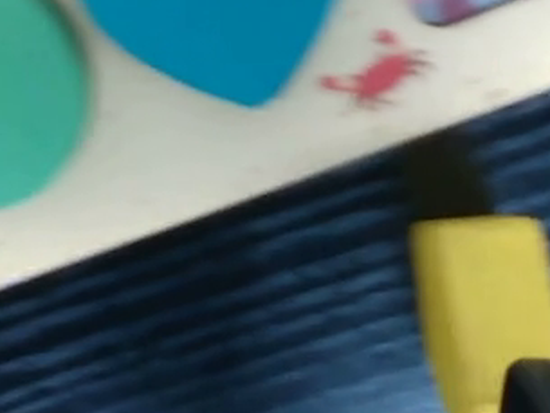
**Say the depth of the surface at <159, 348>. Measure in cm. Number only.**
17.2

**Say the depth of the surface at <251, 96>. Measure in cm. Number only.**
14.4

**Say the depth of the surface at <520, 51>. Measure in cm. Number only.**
14.8

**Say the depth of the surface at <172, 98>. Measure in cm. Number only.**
15.0

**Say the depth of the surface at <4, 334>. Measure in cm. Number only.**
17.1

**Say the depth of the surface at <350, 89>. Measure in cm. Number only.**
15.0

